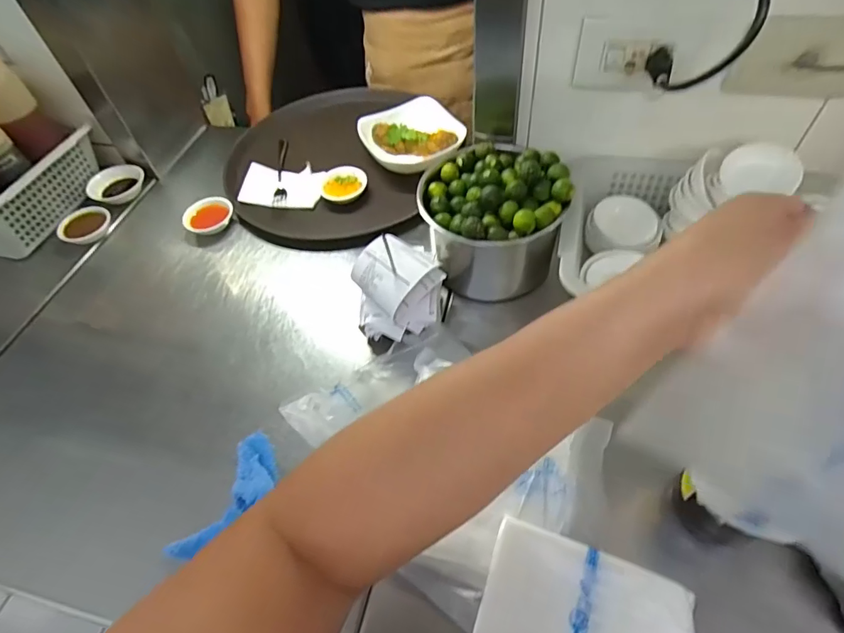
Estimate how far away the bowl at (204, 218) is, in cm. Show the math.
Edges: (182, 215), (232, 215)
True size ≈ 7.8 cm
Size in pixels = 232 - 182 = 50 px
Focal length ≈ 460 px
Distance from the camera = focal length * true size / size in pixels = 460 * 7.8 / 50 = 71.8 cm
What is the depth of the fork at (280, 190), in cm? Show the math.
Edges: (286, 140), (279, 203)
True size ≈ 10.7 cm
Size in pixels = sqrt((286 - 279)^2 + (203 - 140)^2) = 63 px
Distance from the camera = focal length * true size / size in pixels = 460 * 10.7 / 63 = 78.1 cm
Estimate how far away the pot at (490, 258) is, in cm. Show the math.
Edges: (415, 196), (552, 257)
True size ≈ 18.7 cm
Size in pixels = sqrt((552 - 415)^2 + (257 - 196)^2) = 150 px
Distance from the camera = focal length * true size / size in pixels = 460 * 18.7 / 150 = 57.3 cm
